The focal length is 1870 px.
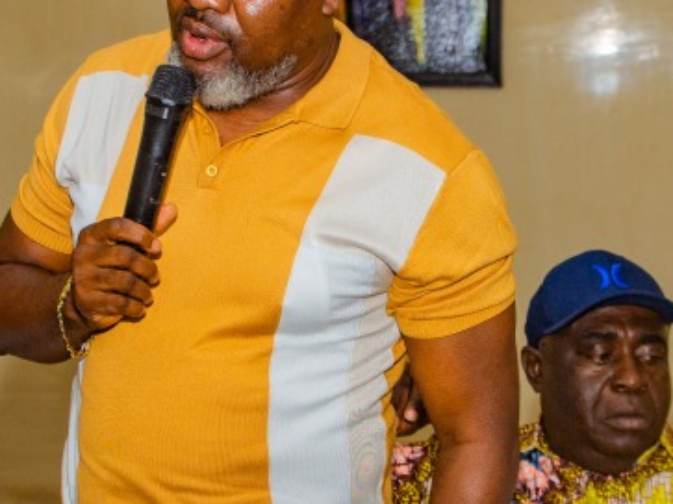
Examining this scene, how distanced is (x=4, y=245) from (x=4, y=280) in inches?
3.1

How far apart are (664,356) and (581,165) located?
2612 millimetres

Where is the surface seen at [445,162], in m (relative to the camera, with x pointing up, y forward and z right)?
(0.11, 2.26, 0.13)

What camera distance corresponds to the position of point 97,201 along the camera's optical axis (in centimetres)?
232

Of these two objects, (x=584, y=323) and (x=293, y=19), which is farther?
(x=584, y=323)

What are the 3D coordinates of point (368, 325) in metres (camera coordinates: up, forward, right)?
(-0.09, 2.27, 0.04)

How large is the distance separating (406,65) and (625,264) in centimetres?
258

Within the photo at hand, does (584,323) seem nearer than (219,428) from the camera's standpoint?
No

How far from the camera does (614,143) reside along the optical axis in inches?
228

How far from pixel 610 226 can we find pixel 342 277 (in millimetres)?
3678

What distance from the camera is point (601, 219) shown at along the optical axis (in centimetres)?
579

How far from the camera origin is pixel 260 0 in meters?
2.19

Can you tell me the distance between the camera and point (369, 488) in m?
2.32

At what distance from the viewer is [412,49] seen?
578 cm

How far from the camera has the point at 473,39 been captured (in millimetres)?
5770

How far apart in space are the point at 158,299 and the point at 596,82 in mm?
3720

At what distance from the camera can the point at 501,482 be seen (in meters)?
2.28

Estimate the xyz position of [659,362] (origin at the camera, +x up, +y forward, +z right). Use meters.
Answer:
(-0.19, 3.21, 0.56)

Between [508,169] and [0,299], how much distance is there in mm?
3580

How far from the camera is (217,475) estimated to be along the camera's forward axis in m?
2.23

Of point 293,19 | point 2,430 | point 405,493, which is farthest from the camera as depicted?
point 2,430

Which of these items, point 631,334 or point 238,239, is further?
point 631,334

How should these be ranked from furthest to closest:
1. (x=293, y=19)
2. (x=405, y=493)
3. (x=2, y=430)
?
(x=2, y=430)
(x=405, y=493)
(x=293, y=19)
